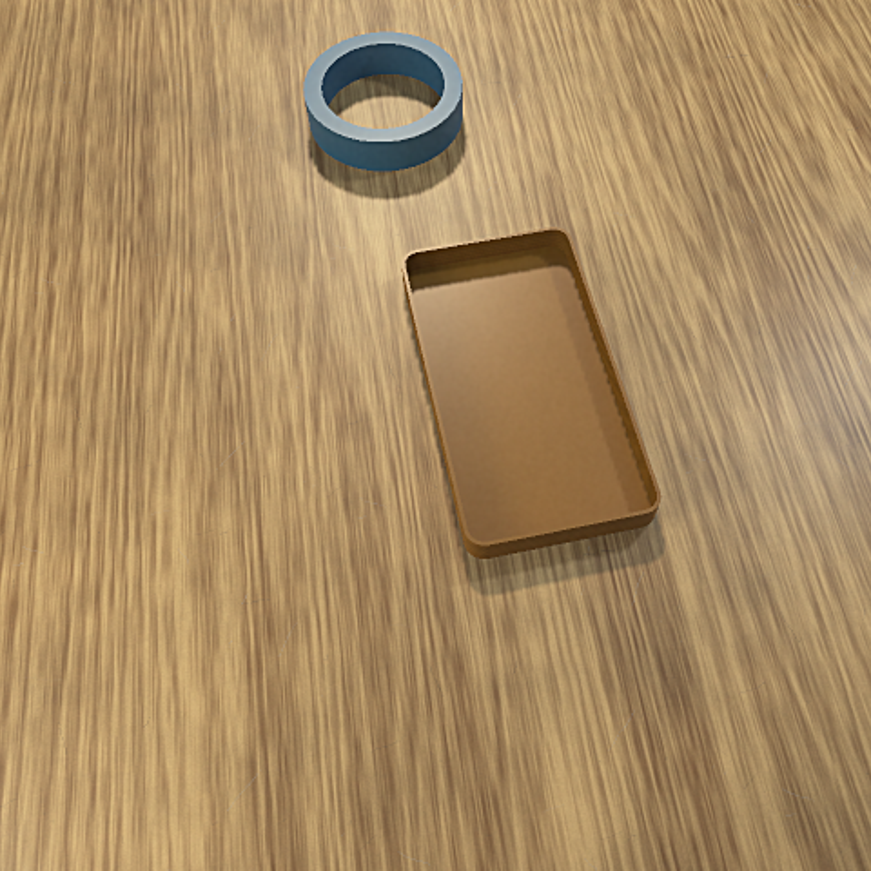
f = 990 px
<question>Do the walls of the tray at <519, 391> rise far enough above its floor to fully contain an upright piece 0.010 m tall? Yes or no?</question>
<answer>Yes.</answer>
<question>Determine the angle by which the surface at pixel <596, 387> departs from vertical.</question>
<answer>90 deg.</answer>
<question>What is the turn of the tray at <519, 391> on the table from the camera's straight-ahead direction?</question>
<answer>8 deg.</answer>
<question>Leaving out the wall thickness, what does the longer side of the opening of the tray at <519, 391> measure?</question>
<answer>0.180 m.</answer>
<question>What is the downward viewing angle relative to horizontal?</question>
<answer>60 deg.</answer>
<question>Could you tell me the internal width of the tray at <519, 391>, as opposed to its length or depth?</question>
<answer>0.094 m.</answer>
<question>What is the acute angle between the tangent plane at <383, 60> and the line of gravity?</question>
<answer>0 deg.</answer>
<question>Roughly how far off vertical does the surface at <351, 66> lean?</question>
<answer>0 deg.</answer>
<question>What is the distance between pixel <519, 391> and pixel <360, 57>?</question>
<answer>0.262 m.</answer>
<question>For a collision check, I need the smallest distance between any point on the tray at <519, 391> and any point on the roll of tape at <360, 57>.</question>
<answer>0.078 m.</answer>
